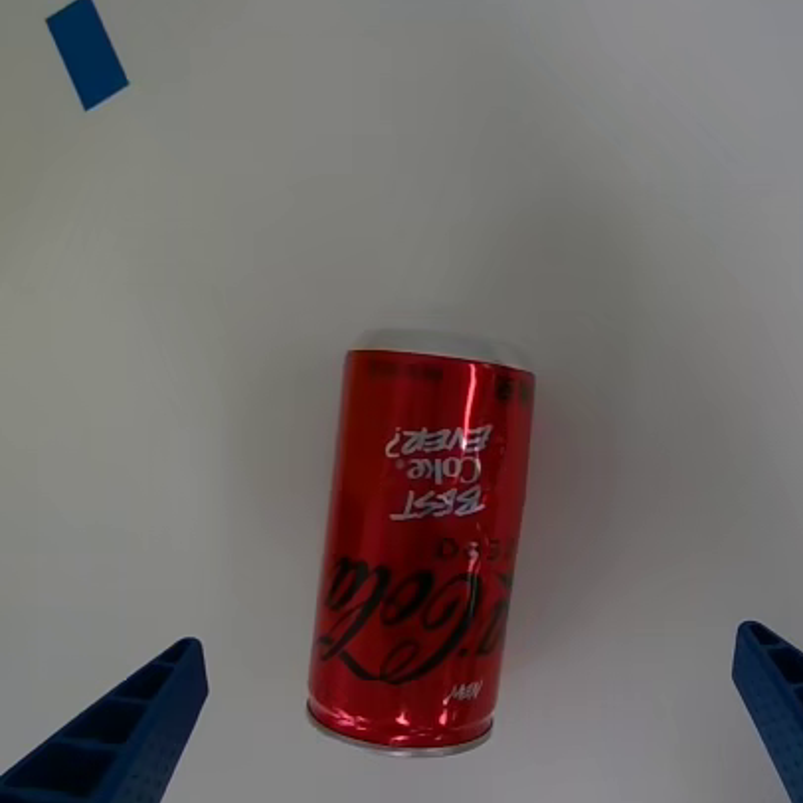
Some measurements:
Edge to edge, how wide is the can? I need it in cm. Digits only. 4.9
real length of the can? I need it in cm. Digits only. 12.0
